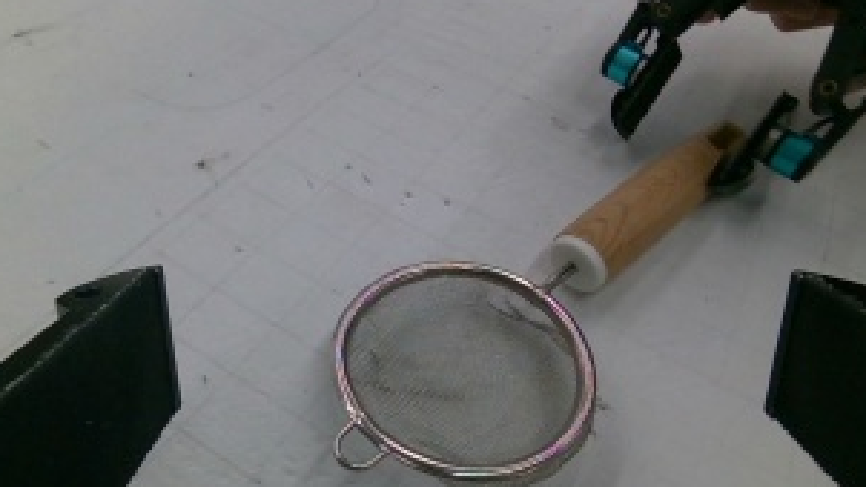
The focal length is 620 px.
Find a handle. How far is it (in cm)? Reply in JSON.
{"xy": [609, 236], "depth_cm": 20.3}
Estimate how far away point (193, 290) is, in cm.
18.7
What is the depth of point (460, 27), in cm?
31.5
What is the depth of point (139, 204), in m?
0.208
